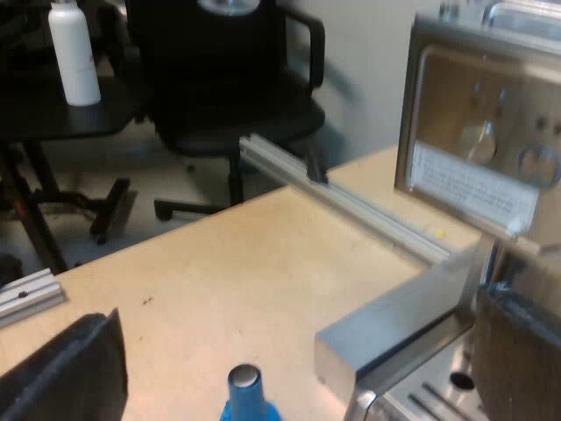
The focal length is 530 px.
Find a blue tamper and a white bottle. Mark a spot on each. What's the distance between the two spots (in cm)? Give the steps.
Blue tamper: at (246, 405), depth ≈ 39.0 cm
White bottle: at (67, 19), depth ≈ 106.7 cm
Gap in the image plane ≈ 66.9 cm
Depth gap = 106.7 − 39.0 = 67.7 cm
Distance = √(gap in the image plane² + depth gap²) = √(66.9² + 67.7²) = 95.2 cm
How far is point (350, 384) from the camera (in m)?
0.427
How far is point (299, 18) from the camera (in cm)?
162.9
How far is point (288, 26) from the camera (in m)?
1.850
